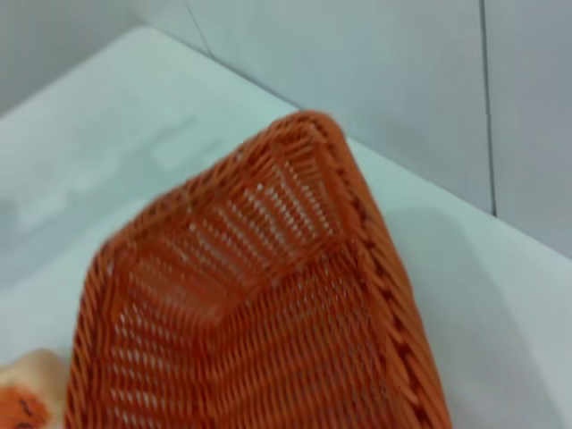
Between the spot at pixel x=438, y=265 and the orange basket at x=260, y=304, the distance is 13.2 centimetres.
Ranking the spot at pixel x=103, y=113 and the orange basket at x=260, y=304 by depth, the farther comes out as the spot at pixel x=103, y=113.
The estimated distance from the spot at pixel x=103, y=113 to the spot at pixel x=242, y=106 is 18.8 centimetres.
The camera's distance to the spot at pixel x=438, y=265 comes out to 37.8 centimetres.
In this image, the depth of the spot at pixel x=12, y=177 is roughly 61.8 centimetres.
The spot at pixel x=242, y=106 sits 56.7 centimetres from the camera.
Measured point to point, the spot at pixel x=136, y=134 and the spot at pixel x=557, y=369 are 46.5 centimetres apart.
